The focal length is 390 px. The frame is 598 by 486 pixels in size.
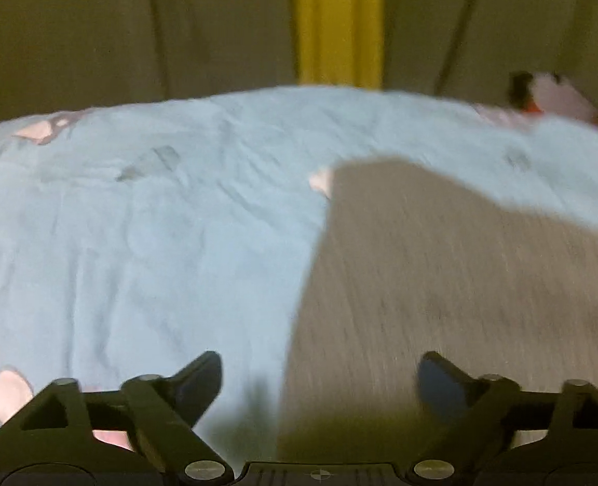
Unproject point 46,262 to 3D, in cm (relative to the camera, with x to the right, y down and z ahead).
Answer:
(-20.8, 1.4, 27.3)

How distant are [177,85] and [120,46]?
0.784 ft

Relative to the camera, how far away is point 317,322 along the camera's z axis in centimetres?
20.2

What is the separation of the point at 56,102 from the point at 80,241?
1.213 meters

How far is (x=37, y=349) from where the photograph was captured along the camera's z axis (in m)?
0.223

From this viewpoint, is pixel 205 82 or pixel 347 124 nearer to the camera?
pixel 347 124

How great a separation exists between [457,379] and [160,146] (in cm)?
34.5

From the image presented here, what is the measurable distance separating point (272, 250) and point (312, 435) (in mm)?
140

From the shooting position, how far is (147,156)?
13.87 inches

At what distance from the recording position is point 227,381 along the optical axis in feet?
0.706

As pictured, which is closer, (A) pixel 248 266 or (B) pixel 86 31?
(A) pixel 248 266

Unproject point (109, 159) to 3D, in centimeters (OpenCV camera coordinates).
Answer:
(-19.1, -8.6, 35.6)

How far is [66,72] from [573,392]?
1.452 m

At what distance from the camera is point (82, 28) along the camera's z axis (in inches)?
37.39

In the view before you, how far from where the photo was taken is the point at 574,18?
0.774m

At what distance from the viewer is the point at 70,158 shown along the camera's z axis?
366 mm

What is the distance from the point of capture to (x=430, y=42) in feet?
3.092

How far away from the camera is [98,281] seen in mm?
261

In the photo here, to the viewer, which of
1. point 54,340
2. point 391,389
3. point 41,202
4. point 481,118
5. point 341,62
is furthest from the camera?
point 341,62

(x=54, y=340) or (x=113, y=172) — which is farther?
(x=113, y=172)

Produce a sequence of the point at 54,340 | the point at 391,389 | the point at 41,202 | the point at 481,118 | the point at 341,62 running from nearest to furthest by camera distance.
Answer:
the point at 391,389, the point at 54,340, the point at 41,202, the point at 481,118, the point at 341,62

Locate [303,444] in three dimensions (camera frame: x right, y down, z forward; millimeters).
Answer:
(1, 95, 168)

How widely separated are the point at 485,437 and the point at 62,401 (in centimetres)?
9.8
